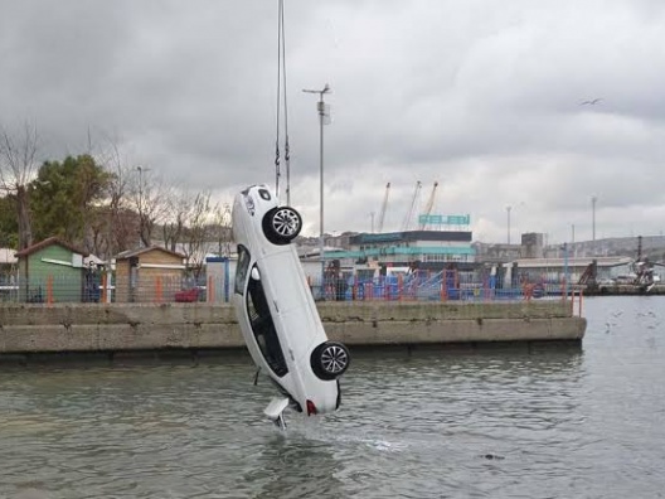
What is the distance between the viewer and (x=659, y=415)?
21.9 metres

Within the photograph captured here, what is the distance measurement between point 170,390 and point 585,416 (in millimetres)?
12131

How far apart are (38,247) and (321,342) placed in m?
21.8

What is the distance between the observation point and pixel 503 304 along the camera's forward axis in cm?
3691

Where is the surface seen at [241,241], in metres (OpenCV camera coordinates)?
(-1.84, -0.16, 16.74)

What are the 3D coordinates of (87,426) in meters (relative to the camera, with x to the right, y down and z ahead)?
(-5.70, 4.12, 19.40)

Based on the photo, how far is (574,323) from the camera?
125 feet

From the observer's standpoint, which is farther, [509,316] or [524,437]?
[509,316]

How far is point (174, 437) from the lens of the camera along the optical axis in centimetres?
1823

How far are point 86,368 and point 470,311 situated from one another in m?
16.3

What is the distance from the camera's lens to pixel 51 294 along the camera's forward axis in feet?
109

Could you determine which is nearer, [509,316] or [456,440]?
[456,440]

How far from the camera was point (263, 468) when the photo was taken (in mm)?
15680

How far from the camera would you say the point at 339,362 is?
640 inches

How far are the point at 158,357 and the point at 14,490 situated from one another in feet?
61.1

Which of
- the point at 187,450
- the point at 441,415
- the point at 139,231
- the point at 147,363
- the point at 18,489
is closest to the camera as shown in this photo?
the point at 18,489

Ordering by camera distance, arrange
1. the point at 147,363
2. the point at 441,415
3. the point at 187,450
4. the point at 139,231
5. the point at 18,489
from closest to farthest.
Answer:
1. the point at 18,489
2. the point at 187,450
3. the point at 441,415
4. the point at 147,363
5. the point at 139,231

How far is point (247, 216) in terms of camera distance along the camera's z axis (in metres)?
16.4

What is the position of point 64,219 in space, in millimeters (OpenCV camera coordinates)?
(-21295, -2354, 66304)

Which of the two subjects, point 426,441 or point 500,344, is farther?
point 500,344

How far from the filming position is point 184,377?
2818 cm

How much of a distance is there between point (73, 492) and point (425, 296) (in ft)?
88.6

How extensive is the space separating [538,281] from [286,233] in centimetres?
3844
